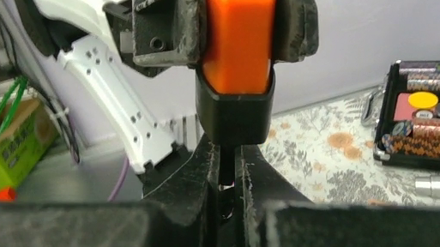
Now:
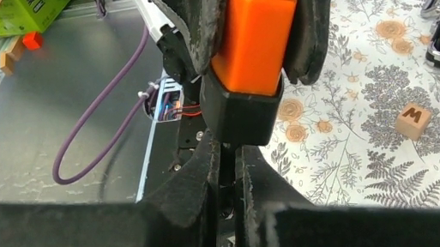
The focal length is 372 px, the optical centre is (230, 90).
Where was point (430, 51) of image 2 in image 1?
[375, 152]
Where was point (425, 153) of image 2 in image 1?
hidden
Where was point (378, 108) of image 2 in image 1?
hidden
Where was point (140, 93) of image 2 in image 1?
hidden
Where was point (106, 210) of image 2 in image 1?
on the gripper
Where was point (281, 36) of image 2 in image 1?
moved
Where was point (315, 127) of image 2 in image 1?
hidden
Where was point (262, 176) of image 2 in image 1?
on the gripper
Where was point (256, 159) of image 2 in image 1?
on the gripper
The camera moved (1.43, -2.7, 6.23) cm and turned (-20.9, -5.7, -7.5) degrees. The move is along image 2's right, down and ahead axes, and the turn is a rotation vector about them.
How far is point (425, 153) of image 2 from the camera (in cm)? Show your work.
Match in image 1: hidden, so can't triangulate
Depth by eye ≈ 44.9 cm
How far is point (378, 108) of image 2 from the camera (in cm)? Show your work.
Match in image 1: hidden, so can't triangulate
Depth by eye ≈ 50.3 cm
